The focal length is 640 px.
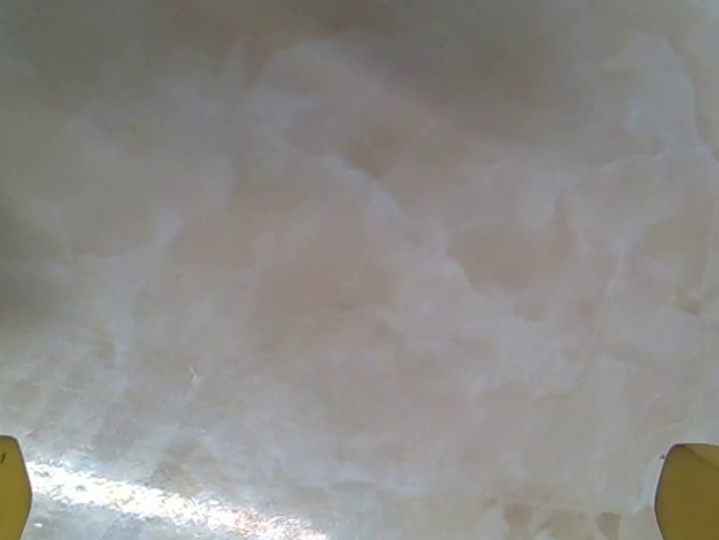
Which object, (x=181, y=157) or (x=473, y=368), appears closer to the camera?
(x=181, y=157)

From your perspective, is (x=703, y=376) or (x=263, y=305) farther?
(x=703, y=376)

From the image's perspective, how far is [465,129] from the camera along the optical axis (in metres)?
0.138

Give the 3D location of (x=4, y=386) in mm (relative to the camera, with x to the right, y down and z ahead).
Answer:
(-66, 22, 116)

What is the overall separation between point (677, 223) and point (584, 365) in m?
0.045

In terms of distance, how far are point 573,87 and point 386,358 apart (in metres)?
0.076

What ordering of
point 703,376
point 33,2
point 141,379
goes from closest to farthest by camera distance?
1. point 33,2
2. point 141,379
3. point 703,376

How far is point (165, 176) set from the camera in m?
0.117

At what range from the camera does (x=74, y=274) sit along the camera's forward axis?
0.379ft

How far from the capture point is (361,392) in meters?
0.147

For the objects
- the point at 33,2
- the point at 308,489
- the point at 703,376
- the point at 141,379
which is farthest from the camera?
the point at 703,376

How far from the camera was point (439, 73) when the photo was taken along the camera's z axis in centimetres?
13.2

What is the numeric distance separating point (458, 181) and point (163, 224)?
6.4 cm

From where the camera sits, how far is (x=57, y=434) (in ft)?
0.403

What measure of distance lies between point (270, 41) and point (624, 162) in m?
0.094

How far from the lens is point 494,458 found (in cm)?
16.9

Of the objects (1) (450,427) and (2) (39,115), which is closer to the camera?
(2) (39,115)

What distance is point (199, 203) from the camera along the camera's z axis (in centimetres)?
12.1

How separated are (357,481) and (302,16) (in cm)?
10.5

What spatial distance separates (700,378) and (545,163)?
3.62 inches

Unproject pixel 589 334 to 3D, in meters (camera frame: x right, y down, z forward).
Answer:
(0.060, 0.017, 0.170)

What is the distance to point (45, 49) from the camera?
0.338 feet

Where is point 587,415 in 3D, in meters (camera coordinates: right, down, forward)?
(0.063, 0.040, 0.178)
